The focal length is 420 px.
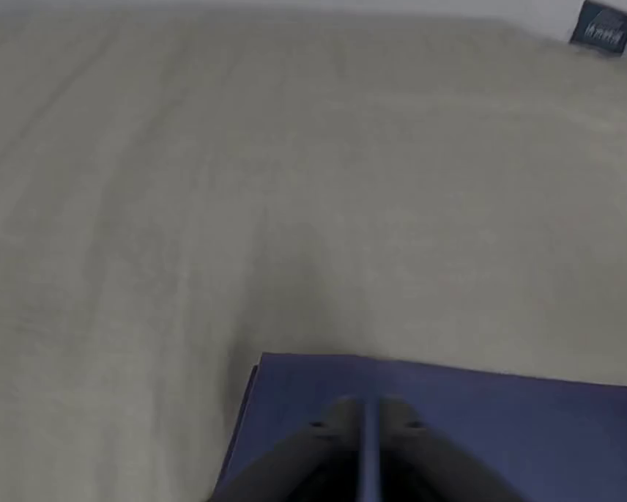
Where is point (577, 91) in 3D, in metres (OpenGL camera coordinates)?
(0.424, 0.256, -0.546)

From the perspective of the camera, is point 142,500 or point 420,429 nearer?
point 420,429

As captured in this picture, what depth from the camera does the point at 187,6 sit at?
71.0cm

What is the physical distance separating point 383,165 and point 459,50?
38.0 cm

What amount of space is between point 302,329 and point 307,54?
427 mm

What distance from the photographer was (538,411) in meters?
0.225

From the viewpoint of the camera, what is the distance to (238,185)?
1.166 ft

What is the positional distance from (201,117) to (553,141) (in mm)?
416

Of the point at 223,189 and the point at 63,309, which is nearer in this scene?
the point at 63,309

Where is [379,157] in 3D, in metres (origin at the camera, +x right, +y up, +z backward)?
(0.064, 0.091, -0.393)

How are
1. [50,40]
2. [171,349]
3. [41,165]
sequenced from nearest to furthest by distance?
[171,349]
[41,165]
[50,40]

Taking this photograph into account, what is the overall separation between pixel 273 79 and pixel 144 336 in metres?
0.358

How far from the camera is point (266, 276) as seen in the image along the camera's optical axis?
29.7 cm

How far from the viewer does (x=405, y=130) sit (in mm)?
427

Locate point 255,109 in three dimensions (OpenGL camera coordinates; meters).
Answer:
(-0.066, 0.153, -0.436)

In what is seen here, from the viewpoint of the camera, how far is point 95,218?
0.319 metres

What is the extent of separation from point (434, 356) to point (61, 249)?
0.291 metres

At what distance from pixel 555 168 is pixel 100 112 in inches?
20.52

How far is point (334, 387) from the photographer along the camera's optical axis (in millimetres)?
241

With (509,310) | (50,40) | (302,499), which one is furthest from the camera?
(50,40)

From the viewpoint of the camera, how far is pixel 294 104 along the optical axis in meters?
0.450

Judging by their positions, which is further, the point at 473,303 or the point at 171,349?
the point at 473,303

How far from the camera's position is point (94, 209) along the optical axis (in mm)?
325
